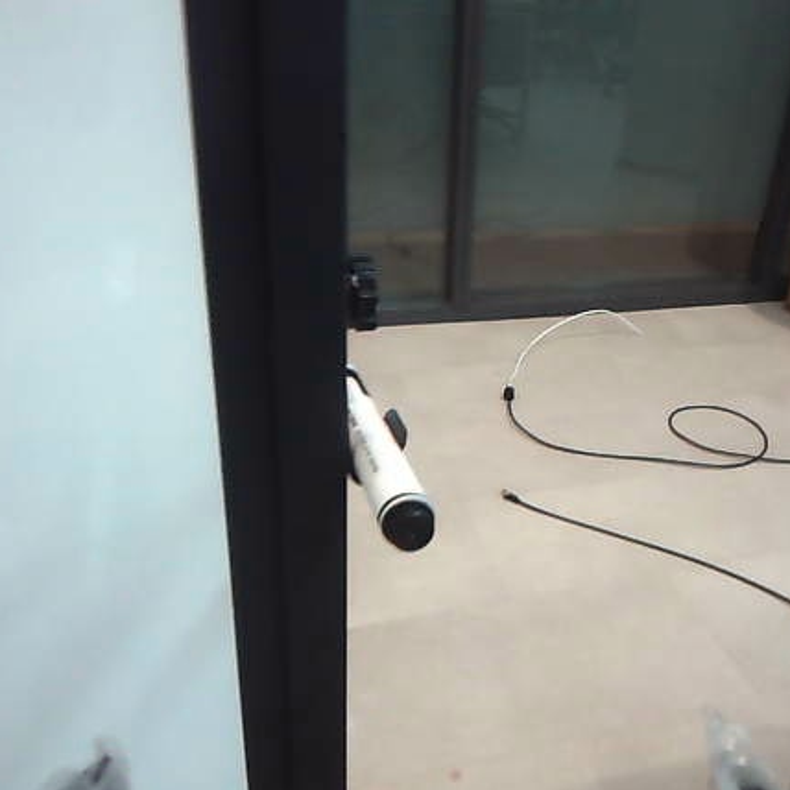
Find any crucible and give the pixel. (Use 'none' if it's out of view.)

none

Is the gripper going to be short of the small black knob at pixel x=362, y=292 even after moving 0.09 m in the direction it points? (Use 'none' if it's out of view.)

yes

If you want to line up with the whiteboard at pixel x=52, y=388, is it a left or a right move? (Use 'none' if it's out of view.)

left

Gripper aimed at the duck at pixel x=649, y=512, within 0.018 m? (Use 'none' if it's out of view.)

none

